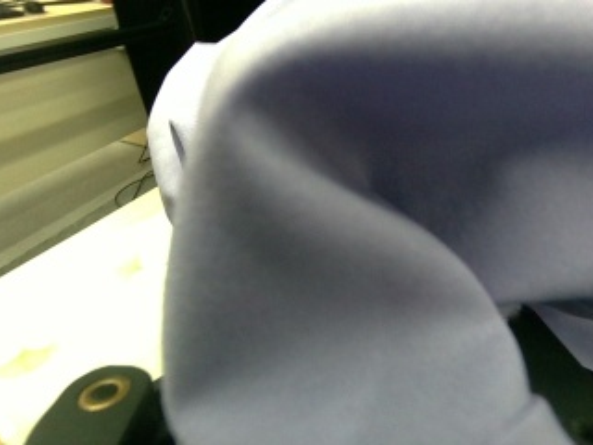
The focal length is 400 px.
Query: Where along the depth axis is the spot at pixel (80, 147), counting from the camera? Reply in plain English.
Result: From where the picture was taken, the spot at pixel (80, 147) is about 1576 mm away.
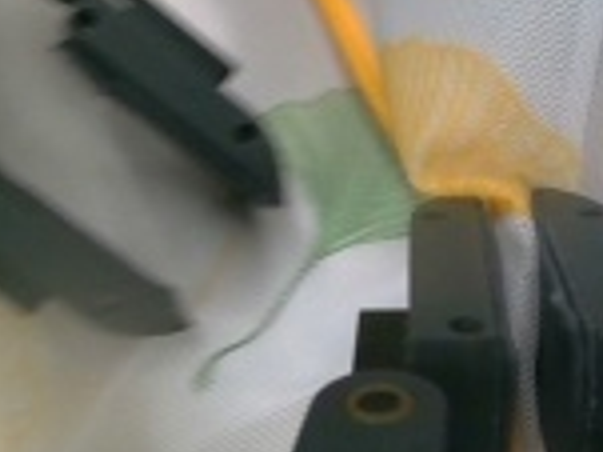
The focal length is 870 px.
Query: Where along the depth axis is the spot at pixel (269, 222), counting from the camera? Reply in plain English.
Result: From where the picture was taken, the spot at pixel (269, 222) is about 156 mm away.
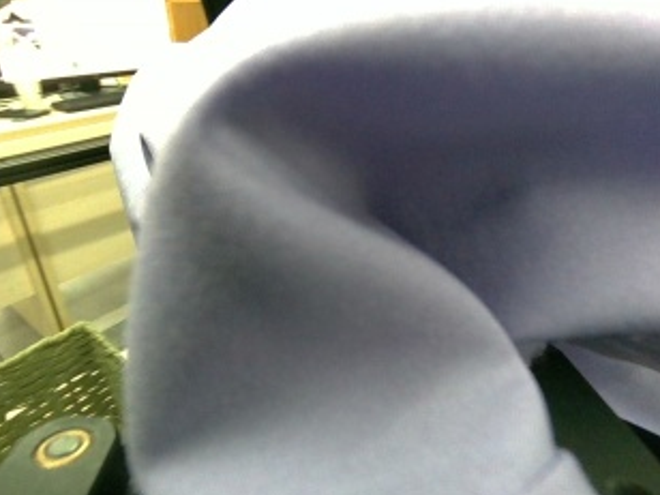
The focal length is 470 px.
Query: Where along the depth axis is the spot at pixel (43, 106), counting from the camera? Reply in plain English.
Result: From where the picture was taken, the spot at pixel (43, 106) is about 1475 mm away.
